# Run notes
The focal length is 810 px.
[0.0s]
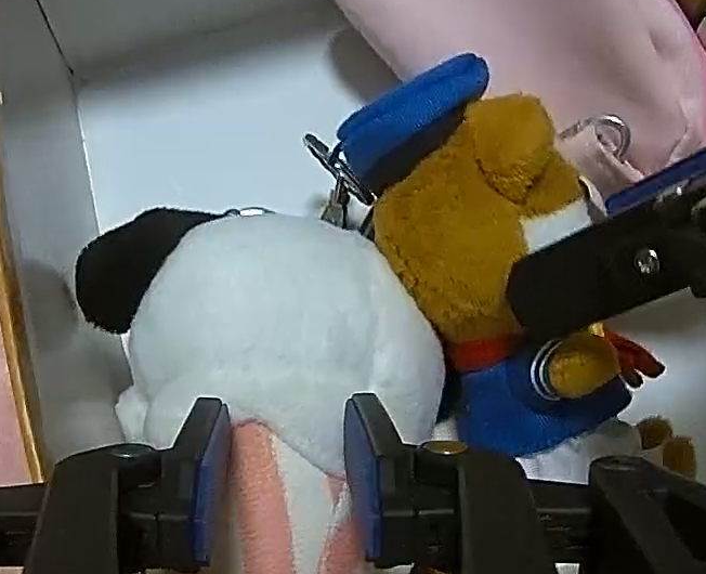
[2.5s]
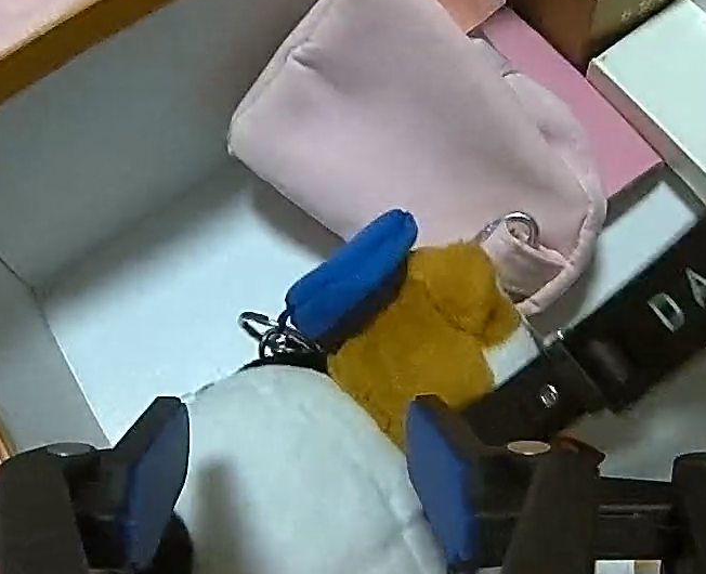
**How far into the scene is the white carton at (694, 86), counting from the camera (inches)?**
11.3in

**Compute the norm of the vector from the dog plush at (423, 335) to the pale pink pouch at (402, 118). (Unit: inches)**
3.0in

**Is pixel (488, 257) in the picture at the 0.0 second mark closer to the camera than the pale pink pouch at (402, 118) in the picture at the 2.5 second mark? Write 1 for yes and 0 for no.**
1

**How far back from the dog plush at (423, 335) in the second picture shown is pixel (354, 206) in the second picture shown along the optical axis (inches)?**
1.7in

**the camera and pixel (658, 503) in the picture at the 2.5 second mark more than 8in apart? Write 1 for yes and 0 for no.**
0

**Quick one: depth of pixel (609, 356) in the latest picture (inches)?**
5.7in

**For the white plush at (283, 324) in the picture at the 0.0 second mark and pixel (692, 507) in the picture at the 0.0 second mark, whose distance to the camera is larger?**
the white plush at (283, 324) in the picture at the 0.0 second mark

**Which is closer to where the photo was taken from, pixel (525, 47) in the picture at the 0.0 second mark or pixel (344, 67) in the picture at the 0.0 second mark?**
pixel (525, 47) in the picture at the 0.0 second mark

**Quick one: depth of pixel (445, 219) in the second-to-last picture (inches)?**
7.3in

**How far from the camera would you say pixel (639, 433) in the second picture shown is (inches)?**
10.2in

